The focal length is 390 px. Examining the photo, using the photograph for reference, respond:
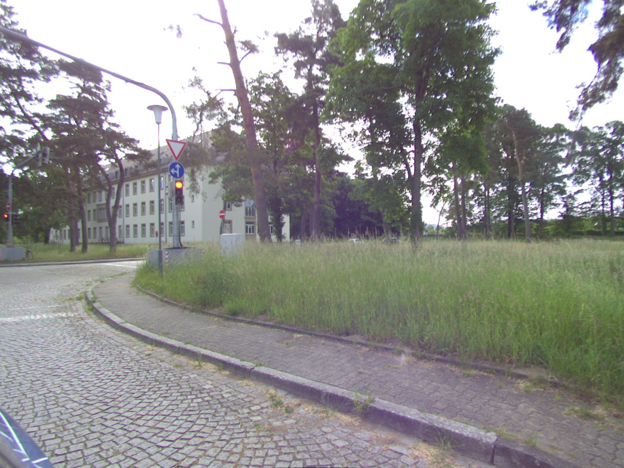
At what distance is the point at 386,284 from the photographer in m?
5.96

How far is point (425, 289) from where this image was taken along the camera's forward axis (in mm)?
5264

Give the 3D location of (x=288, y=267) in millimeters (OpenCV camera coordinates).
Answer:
(-441, 612, 7363)

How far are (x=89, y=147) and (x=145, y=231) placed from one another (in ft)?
122

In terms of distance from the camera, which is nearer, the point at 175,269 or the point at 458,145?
the point at 175,269

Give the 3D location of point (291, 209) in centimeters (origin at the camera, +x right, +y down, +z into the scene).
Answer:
(-152, -180, 2945)

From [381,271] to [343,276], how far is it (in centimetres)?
100

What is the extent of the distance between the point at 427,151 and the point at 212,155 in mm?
12281

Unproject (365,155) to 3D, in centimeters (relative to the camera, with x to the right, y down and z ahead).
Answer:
(322, -458, 2325)

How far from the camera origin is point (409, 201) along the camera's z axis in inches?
887

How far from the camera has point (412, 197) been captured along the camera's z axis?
22603mm

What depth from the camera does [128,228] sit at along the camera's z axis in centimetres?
6891

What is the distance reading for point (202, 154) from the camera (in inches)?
716

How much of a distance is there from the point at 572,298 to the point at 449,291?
1378mm

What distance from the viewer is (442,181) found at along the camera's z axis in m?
21.3

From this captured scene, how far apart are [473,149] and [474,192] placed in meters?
32.5

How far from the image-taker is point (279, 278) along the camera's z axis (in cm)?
770

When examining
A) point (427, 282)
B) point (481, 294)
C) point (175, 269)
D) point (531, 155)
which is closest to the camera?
point (481, 294)

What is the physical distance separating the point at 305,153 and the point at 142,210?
4285 cm

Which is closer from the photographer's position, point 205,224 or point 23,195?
point 23,195

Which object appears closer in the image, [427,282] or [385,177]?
[427,282]

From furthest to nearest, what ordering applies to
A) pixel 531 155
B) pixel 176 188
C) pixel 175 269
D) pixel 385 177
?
pixel 176 188 → pixel 531 155 → pixel 385 177 → pixel 175 269

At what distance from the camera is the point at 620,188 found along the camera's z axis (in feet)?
257
